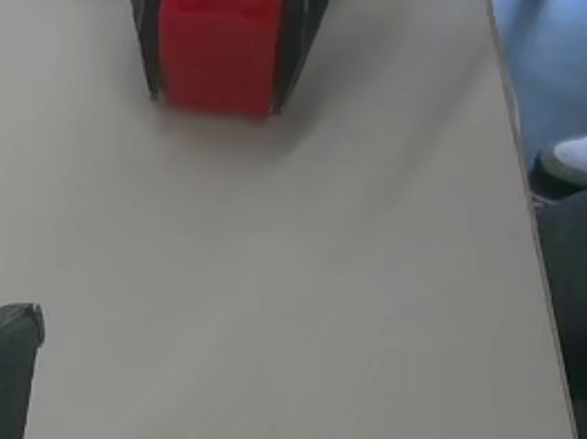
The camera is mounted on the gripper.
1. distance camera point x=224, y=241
About 0.222 meters
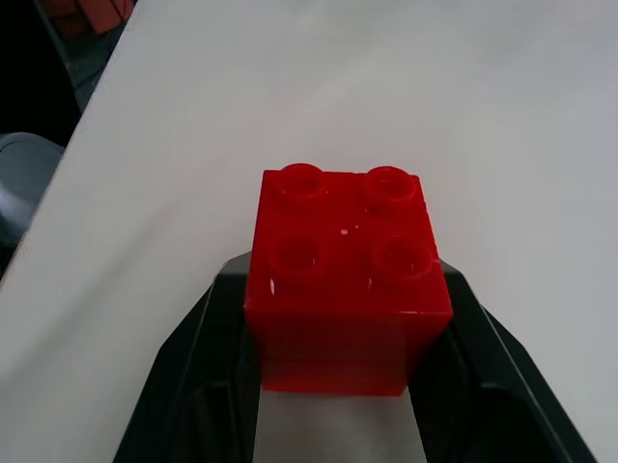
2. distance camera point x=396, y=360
About 0.070 meters
